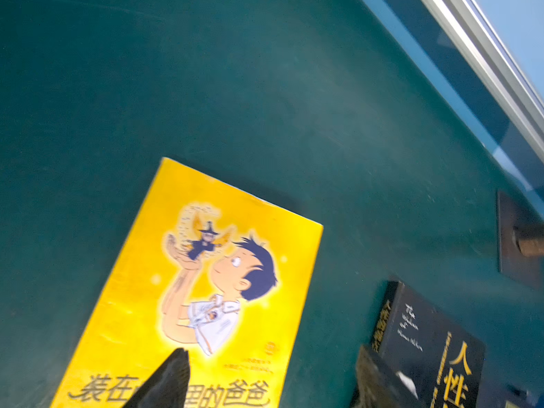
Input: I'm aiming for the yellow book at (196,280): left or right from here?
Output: Left.
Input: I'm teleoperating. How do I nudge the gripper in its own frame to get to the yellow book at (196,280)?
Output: Left 61 mm, down 44 mm, forward 77 mm.
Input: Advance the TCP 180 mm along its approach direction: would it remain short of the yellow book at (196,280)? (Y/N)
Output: N.
